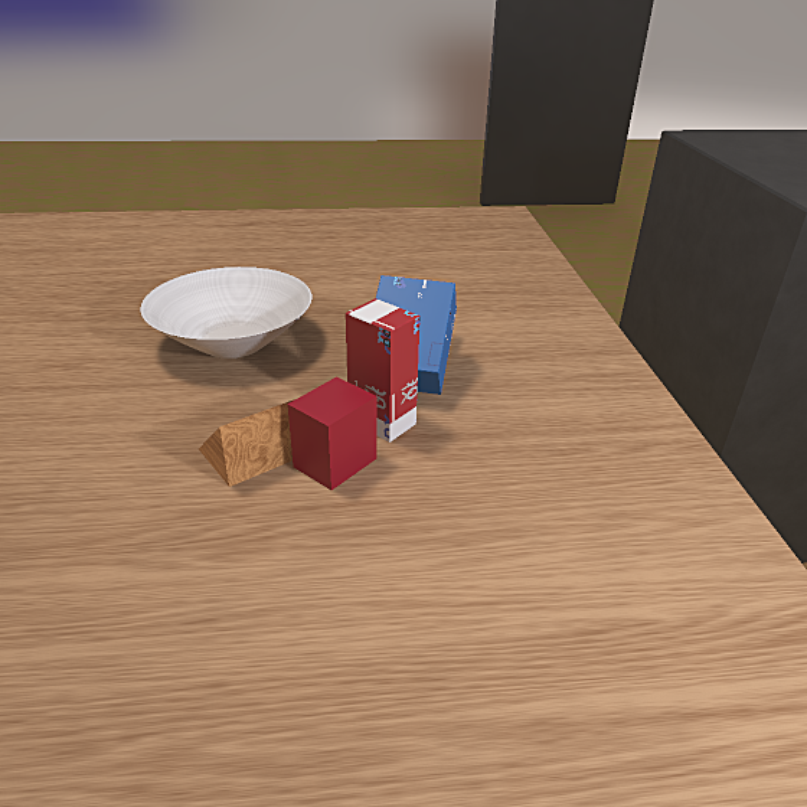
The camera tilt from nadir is 56°.
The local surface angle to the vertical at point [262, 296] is 47°.
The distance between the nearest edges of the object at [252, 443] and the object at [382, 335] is 5cm.
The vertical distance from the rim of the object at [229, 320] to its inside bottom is 4cm.
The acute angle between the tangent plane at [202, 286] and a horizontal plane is 46°.
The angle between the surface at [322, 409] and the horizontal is 0°.
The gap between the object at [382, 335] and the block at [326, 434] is 2cm.
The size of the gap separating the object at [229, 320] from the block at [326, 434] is 10cm.
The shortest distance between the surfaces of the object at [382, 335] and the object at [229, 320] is 9cm.
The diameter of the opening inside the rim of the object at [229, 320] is 14cm.
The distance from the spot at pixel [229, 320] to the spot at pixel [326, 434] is 25cm.
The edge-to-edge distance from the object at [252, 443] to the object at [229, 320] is 7cm.
